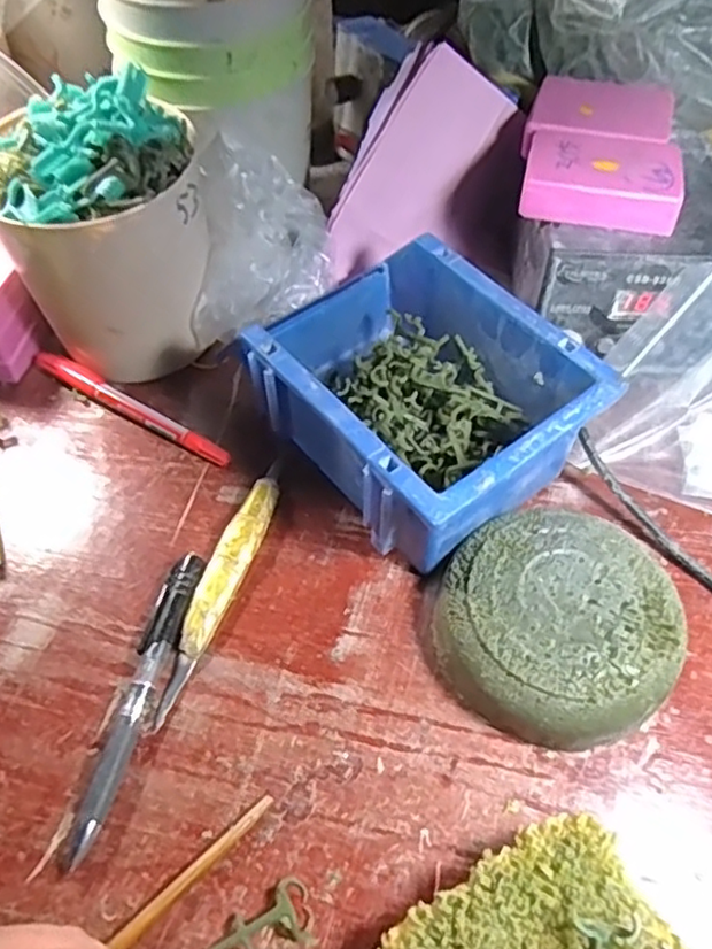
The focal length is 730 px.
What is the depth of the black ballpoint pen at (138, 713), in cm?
32.5
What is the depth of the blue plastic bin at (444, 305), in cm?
37.7
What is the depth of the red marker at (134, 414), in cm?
42.3
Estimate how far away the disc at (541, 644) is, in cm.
32.7
